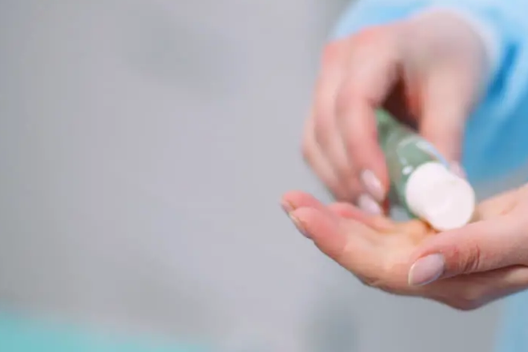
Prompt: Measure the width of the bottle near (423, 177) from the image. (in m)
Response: 0.036 m

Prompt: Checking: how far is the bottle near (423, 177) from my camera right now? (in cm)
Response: 56.6 cm

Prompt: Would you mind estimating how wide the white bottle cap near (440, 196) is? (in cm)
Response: 3.0 cm

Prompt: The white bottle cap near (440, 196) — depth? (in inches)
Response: 21.9 in

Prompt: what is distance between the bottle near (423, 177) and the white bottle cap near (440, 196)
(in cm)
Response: 1.8 cm

